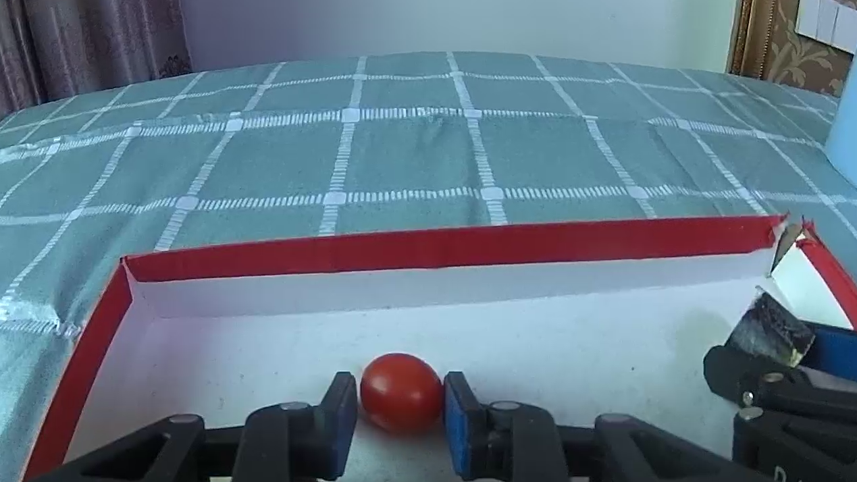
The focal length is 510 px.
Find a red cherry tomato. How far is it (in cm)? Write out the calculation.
Pixel: (400, 387)
Opposite edges: (401, 353), (401, 432)
Apparent size = 432 - 353 = 79 px
Actual size ≈ 2.4 cm
Depth = focal length × actual size / apparent size = 510 × 2.4 / 79 = 15.5 cm
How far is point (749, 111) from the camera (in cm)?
40.8
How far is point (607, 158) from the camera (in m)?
0.316
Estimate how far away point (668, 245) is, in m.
0.202
